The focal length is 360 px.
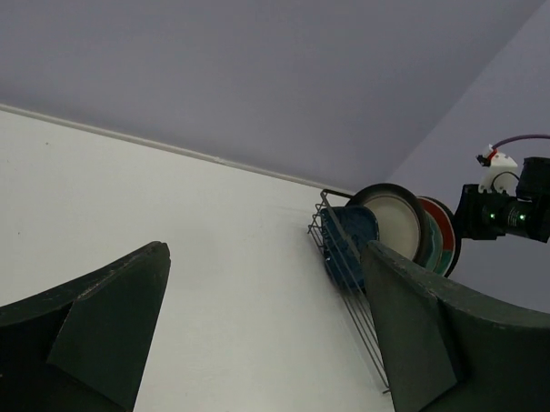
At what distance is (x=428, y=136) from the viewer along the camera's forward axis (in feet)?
3.404

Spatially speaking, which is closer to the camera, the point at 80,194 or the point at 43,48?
the point at 80,194

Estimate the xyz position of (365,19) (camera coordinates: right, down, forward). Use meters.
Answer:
(0.190, -0.390, 0.740)

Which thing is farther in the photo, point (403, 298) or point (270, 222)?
point (270, 222)

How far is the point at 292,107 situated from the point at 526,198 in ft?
1.689

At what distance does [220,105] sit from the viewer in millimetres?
786

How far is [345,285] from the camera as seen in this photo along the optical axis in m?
0.693

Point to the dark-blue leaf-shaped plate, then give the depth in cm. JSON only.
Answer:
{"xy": [361, 224], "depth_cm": 69.1}

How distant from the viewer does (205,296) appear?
0.540 m

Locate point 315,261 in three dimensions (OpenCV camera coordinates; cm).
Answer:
(8.4, 11.6, 74.4)

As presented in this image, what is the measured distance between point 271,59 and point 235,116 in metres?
0.152

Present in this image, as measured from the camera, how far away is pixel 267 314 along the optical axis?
57.4 cm

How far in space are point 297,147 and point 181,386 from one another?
0.660m

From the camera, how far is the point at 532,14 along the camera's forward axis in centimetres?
84.7

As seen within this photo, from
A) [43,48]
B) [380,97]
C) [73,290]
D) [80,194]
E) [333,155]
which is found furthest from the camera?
[333,155]

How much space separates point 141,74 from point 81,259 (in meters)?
0.387

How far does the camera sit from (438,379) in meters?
0.081

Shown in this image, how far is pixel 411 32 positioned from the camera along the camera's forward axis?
791 mm
